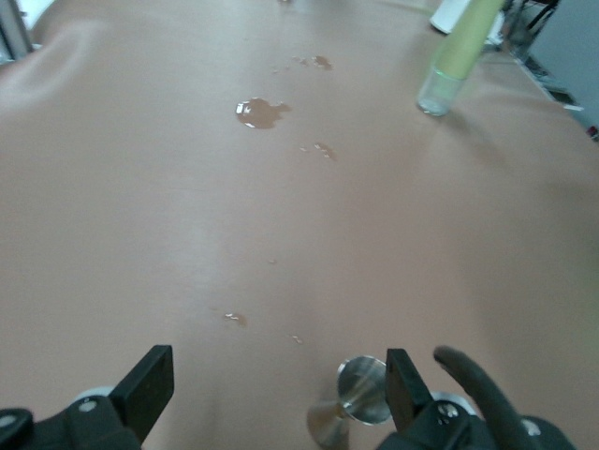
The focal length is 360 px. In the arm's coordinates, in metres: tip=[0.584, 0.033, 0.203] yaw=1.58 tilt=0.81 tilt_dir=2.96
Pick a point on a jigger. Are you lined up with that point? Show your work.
Jigger: pixel (360, 375)
Going straight down, the gripper lands at: (249, 447)
Error right in the picture ≈ 0.075 m
Error up in the picture ≈ 0.033 m
Picture right, in the arm's axes = (cos(yaw), sin(yaw)) = (cos(1.58), sin(1.58)) = (-0.009, 1.000)
Picture up, in the arm's axes = (-sin(yaw), cos(yaw)) = (-1.000, -0.009)
Move = error right * picture right + error up * picture up = 0.075 * (-0.009, 1.000) + 0.033 * (-1.000, -0.009) = (-0.034, 0.075) m
New position = tip + move = (0.584, 0.033) + (-0.034, 0.075) = (0.550, 0.108) m
Length of the move = sqrt((-0.034)^2 + 0.075^2) = 0.082 m
Lined up (within 0.02 m)? 0.082 >= 0.02, so no
